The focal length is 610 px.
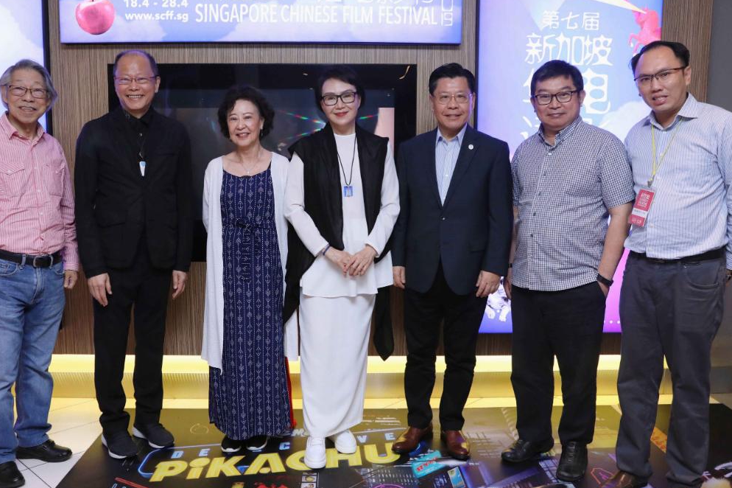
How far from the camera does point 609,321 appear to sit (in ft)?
12.3

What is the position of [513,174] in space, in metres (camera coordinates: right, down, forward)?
(0.69, -0.33, 2.88)

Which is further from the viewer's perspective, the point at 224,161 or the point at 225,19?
the point at 225,19

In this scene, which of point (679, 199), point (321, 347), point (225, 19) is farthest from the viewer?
point (225, 19)

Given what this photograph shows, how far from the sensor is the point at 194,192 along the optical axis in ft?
10.4

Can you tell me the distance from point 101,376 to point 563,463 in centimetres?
222

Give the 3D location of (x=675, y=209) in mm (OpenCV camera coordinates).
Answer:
(1194, -132, 2410)

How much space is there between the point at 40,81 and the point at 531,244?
2293 mm

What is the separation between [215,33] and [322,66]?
64cm

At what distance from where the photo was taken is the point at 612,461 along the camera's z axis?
2.99 m

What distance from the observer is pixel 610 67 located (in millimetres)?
3597

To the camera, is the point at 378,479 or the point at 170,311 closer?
the point at 378,479

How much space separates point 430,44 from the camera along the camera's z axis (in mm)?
3546

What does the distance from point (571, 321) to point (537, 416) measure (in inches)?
21.8

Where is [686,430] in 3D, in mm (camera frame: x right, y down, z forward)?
(1288, 752, 2508)

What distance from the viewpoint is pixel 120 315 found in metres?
2.90

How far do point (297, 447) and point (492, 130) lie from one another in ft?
6.85

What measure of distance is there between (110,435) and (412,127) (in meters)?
2.30

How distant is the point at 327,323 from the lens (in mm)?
2842

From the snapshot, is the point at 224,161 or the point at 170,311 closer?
the point at 224,161

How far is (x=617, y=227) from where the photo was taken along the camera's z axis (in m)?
2.60

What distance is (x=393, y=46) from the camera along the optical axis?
3553 mm

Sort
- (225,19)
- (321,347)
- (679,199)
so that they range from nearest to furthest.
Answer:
(679,199), (321,347), (225,19)
